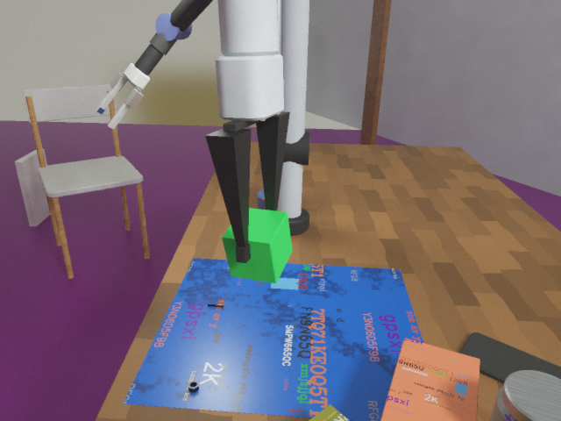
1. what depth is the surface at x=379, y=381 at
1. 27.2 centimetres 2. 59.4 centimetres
2
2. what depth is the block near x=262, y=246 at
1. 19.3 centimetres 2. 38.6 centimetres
2
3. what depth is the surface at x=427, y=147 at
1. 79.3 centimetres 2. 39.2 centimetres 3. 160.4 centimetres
3
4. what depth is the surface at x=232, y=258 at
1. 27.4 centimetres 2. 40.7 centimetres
2
